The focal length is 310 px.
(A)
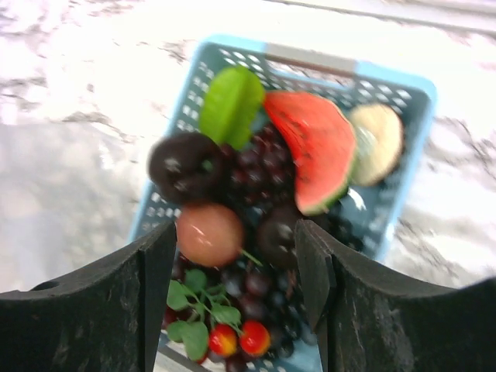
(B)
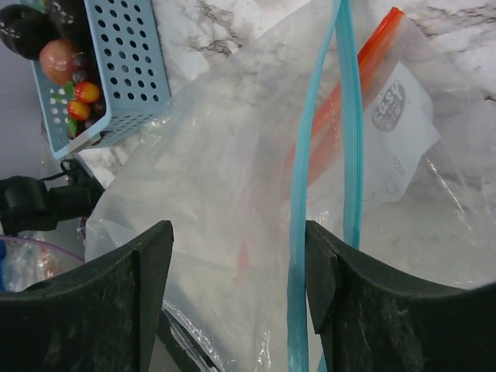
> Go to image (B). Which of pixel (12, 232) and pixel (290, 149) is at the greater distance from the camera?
pixel (12, 232)
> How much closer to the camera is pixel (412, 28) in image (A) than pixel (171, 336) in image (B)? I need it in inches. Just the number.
5.6
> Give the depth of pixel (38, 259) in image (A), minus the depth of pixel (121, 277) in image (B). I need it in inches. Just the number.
13.1
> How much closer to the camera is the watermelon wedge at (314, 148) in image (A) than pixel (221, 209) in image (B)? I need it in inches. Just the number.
3.1
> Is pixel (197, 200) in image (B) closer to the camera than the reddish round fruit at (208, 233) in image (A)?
Nope.
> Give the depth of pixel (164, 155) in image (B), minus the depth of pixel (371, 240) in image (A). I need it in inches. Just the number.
5.1
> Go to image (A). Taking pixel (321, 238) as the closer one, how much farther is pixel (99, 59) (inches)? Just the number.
12.0
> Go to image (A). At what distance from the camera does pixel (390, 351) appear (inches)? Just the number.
2.3
